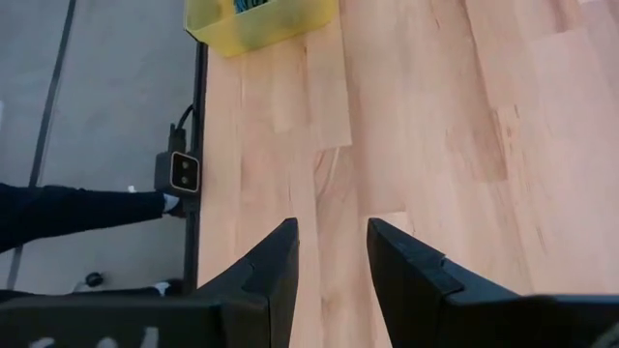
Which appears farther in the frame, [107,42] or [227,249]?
[107,42]

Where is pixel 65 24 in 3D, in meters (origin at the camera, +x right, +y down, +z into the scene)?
(-1.653, -1.041, 2.126)

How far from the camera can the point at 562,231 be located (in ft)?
0.866

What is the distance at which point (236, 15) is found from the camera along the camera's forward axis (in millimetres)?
364

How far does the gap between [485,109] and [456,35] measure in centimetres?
9.3

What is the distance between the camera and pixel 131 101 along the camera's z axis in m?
1.700

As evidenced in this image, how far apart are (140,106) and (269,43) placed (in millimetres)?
1512

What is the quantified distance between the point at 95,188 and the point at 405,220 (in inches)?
69.84

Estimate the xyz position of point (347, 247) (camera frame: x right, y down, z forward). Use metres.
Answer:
(0.042, 0.073, 0.319)

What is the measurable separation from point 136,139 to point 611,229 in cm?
177.5

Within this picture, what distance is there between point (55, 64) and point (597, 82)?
267.9 centimetres

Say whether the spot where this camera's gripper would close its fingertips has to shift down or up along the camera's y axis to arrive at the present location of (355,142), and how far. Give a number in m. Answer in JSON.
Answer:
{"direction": "up", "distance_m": 0.056}

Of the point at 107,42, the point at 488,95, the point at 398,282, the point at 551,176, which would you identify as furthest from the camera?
the point at 107,42

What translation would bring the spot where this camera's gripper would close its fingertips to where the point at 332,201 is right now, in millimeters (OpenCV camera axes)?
(17, 8, 228)

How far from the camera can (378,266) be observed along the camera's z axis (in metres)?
0.093

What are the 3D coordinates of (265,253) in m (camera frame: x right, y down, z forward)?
(-0.010, 0.019, 0.076)

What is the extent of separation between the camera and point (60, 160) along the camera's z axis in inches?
69.66

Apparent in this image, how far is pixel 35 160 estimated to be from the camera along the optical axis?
1.843 m

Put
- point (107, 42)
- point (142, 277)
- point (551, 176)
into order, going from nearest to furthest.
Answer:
point (551, 176)
point (142, 277)
point (107, 42)

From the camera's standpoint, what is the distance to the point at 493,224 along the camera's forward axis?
282 millimetres

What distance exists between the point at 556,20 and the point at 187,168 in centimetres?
42.2

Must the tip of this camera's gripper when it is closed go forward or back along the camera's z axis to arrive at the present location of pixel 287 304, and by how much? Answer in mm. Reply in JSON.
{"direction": "back", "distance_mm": 30}

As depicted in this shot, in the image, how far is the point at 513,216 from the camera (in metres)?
0.278

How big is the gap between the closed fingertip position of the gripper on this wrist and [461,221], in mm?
227

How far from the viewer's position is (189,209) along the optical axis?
1.290 feet

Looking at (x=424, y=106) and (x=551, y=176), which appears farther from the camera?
(x=424, y=106)

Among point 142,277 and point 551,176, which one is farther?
point 142,277
